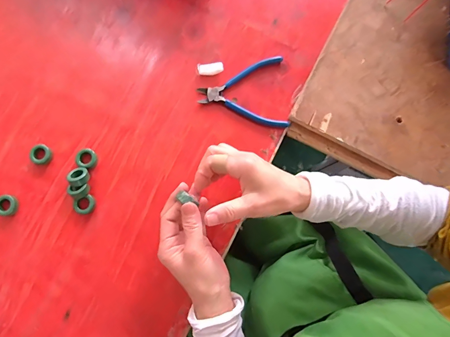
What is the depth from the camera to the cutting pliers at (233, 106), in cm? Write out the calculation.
Opposite edges: (196, 90), (289, 124)
Physical size across the line of sight: about 15.9 cm
Apparent size = sqrt((289 - 196)^2 + (124 - 90)^2) = 99 px
Focal length: about 300 px
Distance = focal length * physical size / apparent size = 300 * 15.9 / 99 = 48.2 cm
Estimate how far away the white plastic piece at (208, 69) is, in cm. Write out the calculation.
Opposite edges: (197, 70), (223, 68)
Physical size across the line of sight: about 4.2 cm
Apparent size = sqrt((223 - 197)^2 + (70 - 68)^2) = 26 px
Distance = focal length * physical size / apparent size = 300 * 4.2 / 26 = 48.5 cm
